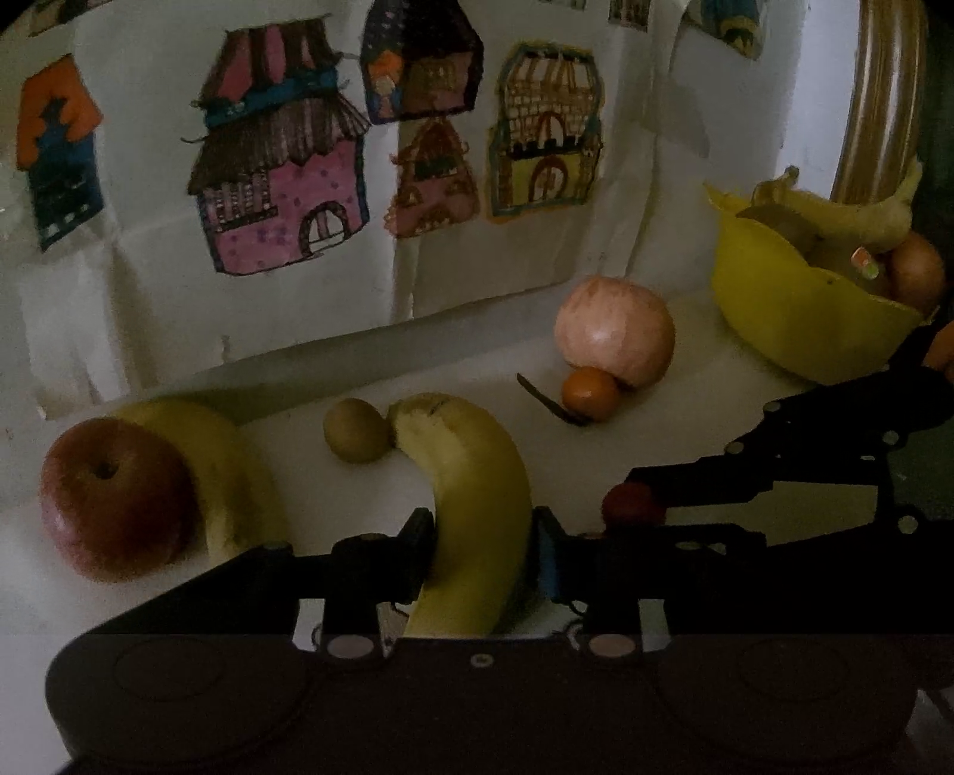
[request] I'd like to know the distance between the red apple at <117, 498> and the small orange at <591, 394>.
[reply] around 0.215 m
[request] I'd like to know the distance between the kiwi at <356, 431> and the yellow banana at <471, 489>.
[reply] around 0.067 m
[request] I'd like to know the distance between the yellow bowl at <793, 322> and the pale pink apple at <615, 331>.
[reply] around 0.145 m
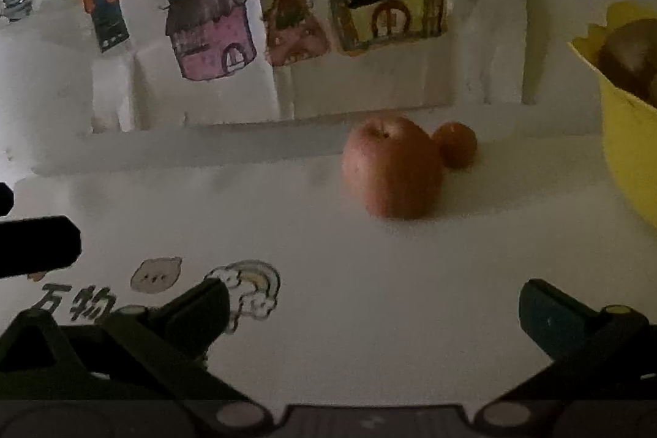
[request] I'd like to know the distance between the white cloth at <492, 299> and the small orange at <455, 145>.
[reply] around 0.129 m
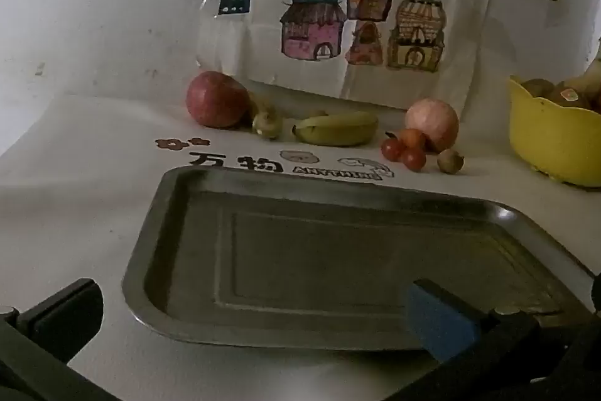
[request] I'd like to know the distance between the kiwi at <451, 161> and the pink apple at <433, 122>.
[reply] around 0.067 m
